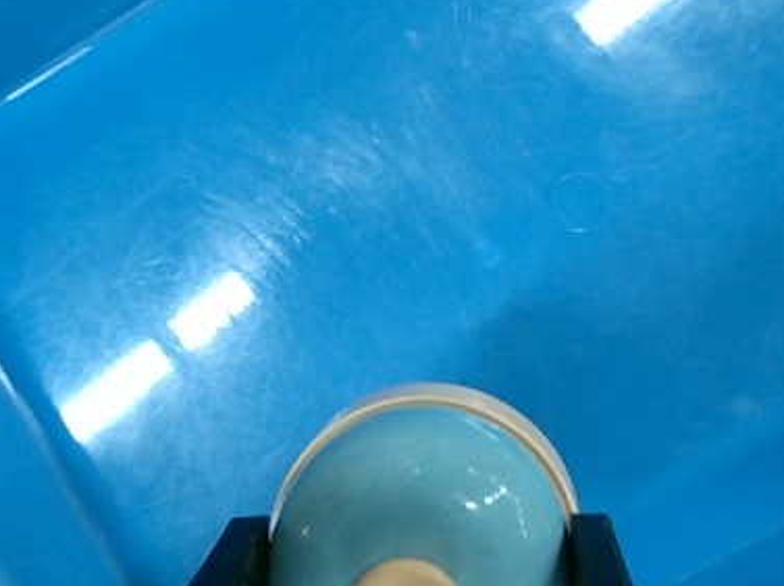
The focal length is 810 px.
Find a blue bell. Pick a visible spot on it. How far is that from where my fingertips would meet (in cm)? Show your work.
Where the fingertips would meet: pixel (417, 551), depth ~ 16.4 cm
Blue bell: pixel (419, 555), depth ~ 13.4 cm
Forward = object depth - fingertip depth = 13.4 - 16.4 = -3.0 cm
Right of the fingertips ~ 0.2 cm
Down from the fingertips ~ -1.0 cm
Straight-line distance = sqrt(forward**2 + right**2 + down**2) = sqrt((-3.0)**2 + 0.2**2 + (-1.0)**2) = 3.2 cm
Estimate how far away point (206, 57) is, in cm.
22.5
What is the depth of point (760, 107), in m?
0.216
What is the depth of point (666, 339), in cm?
22.3
